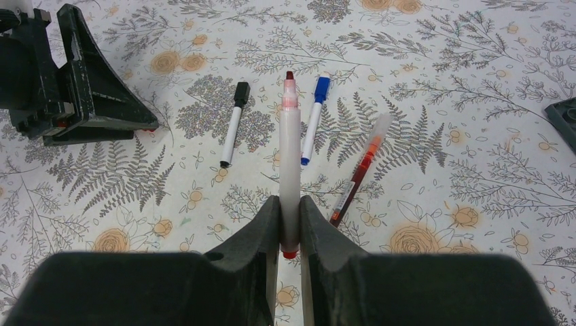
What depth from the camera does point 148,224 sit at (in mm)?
296

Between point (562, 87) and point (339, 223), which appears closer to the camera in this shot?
point (339, 223)

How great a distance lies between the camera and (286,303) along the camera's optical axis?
0.250 meters

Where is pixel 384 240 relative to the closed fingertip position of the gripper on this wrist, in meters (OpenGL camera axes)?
(0.084, -0.047, -0.111)

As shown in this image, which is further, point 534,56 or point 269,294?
point 534,56

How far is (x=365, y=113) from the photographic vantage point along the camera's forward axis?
12.35 inches

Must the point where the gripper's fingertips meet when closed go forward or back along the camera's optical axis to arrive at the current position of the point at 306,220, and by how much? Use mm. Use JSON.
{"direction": "back", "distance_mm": 41}

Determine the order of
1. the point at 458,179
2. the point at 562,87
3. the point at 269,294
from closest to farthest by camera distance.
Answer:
the point at 269,294
the point at 458,179
the point at 562,87

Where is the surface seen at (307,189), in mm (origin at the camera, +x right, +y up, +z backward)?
(16, -22, -289)

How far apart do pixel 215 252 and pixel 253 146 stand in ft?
0.794

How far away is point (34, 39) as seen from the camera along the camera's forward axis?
0.745 feet

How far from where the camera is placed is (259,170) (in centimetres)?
30.3

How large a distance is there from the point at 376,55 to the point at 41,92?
326 millimetres

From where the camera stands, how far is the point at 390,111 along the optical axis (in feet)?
1.019

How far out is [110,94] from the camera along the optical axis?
0.274m

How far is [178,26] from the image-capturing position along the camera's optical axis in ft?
1.339

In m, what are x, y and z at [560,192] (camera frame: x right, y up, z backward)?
(0.237, -0.023, -0.256)

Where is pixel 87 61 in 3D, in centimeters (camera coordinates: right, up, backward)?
(-18.2, 9.4, -26.0)

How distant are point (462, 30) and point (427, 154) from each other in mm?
172

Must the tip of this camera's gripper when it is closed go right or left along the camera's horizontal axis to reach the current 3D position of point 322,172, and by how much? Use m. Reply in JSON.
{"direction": "right", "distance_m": 0.032}

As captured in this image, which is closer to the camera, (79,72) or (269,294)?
(269,294)

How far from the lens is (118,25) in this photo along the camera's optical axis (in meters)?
0.426

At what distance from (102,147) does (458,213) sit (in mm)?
384

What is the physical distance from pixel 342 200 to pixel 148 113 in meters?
0.219

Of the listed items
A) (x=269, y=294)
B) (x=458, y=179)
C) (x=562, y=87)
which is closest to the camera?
(x=269, y=294)

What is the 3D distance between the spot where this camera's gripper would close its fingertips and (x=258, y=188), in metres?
0.149

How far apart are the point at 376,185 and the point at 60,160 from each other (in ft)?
1.181
